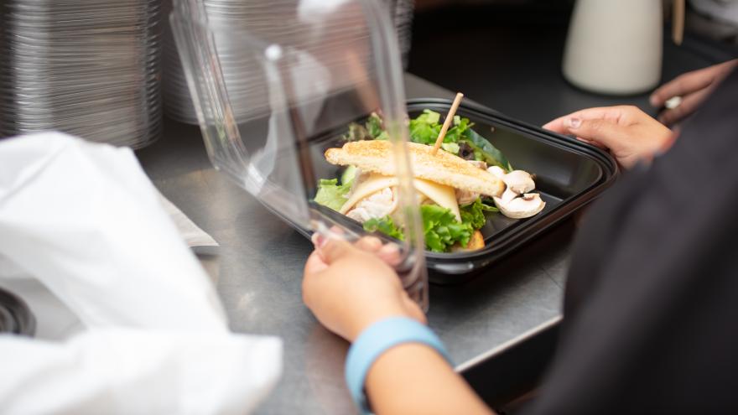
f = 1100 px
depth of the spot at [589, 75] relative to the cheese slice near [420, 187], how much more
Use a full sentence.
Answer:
The camera's distance to the spot at [589, 75] is greater than its distance to the cheese slice near [420, 187] by 30 centimeters.
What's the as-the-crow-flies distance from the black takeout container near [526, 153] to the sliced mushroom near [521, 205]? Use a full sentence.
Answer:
The black takeout container near [526, 153] and the sliced mushroom near [521, 205] are 7 centimeters apart.
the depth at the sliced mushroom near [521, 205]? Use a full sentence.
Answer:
The sliced mushroom near [521, 205] appears at a camera distance of 85 centimeters.
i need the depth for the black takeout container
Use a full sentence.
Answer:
The black takeout container has a depth from the camera of 90 centimeters.
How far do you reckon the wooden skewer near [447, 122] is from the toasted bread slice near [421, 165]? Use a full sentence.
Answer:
Measured point to point, the wooden skewer near [447, 122] and the toasted bread slice near [421, 165] are 4 centimeters apart.
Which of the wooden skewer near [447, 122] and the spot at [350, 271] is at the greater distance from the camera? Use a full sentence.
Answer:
Between the wooden skewer near [447, 122] and the spot at [350, 271], the greater distance from the camera belongs to the wooden skewer near [447, 122].
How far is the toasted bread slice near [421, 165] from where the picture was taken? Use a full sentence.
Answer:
The toasted bread slice near [421, 165] lies at roughly 81 centimeters from the camera.
